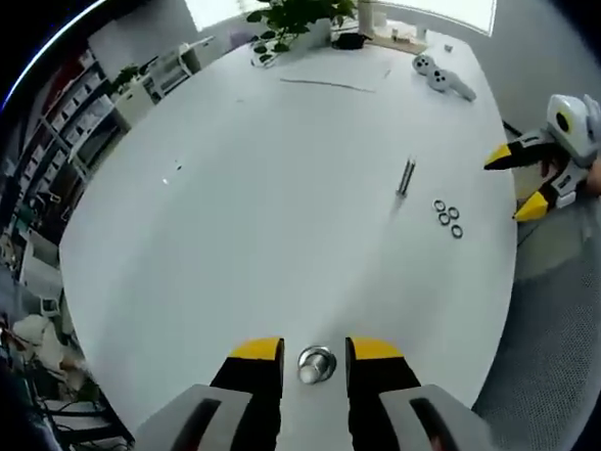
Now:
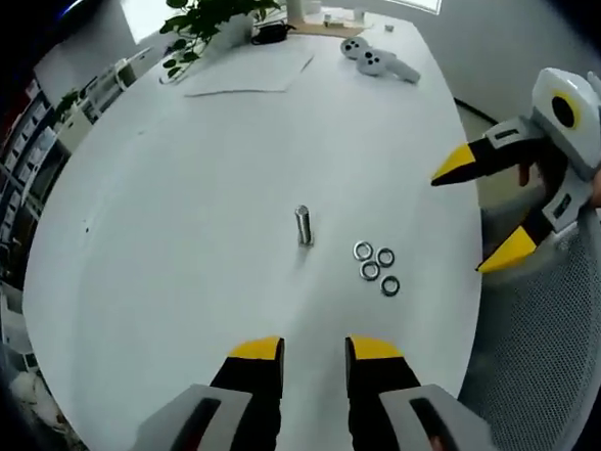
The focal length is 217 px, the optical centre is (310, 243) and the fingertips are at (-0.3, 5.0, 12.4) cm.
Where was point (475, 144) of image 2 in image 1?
[511, 145]
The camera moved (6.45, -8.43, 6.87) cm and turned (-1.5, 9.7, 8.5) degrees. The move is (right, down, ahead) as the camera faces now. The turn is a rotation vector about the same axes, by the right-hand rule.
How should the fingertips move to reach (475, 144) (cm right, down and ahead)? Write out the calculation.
Same point in image 1: (511, 145)
Lens distortion: too large to triangulate
Depth by eye: about 13.1 cm
Right of the camera: about 14.1 cm
Down from the camera: about -8.5 cm
From the fingertips = (right, down, depth) - fingertips = (14.1, -8.5, 13.1) - (-0.3, 5.0, 12.4) = (14.4, -13.5, 0.7) cm
Would the fingertips close on that exact spot? no
